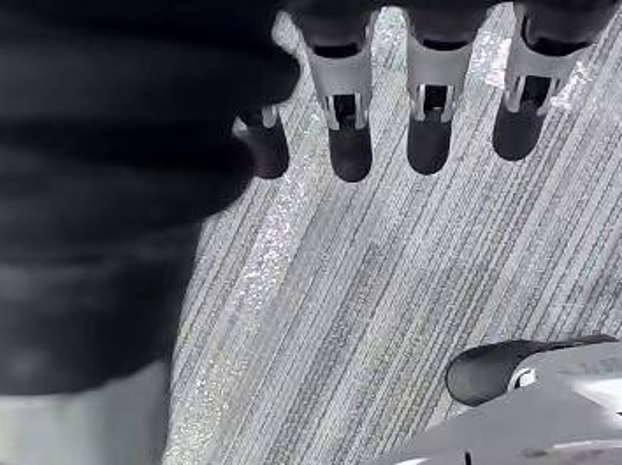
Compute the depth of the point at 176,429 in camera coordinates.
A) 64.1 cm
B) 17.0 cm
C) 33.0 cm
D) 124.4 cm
A)
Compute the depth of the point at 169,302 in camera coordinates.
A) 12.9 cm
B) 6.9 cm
B)
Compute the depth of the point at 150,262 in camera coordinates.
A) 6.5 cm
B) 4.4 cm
A)
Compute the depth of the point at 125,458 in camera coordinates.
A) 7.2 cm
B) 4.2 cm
A)
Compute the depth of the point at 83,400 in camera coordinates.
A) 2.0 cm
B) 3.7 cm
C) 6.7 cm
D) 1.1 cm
C)
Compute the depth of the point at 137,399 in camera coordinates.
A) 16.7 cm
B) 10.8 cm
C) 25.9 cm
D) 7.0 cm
D)
